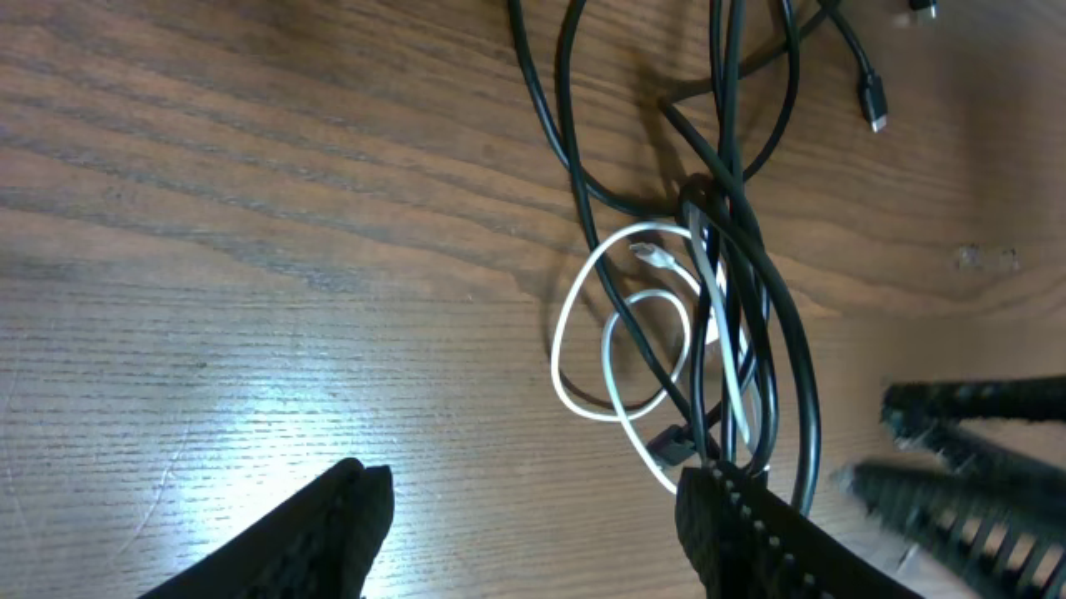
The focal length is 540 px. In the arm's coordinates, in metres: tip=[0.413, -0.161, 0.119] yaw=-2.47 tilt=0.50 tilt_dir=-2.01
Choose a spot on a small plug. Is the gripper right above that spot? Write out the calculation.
Small plug: pixel (871, 90)
Going straight down, the gripper lands at: (387, 316)
Gap right in the picture: about 0.247 m
Gap up in the picture: about 0.096 m
Picture right, in the arm's axes = (cos(yaw), sin(yaw)) = (cos(-2.47), sin(-2.47)) = (-0.783, -0.622)
Picture up, in the arm's axes = (-sin(yaw), cos(yaw)) = (0.622, -0.783)
Move = gap right * picture right + gap up * picture up = 0.247 * (-0.783, -0.622) + 0.096 * (0.622, -0.783) = (-0.134, -0.229) m
New position = tip + move = (0.413, -0.161) + (-0.134, -0.229) = (0.279, -0.390) m
Length of the move = sqrt((-0.134)^2 + (-0.229)^2) = 0.265 m
Lined up (within 0.02 m)? 0.265 >= 0.02, so no
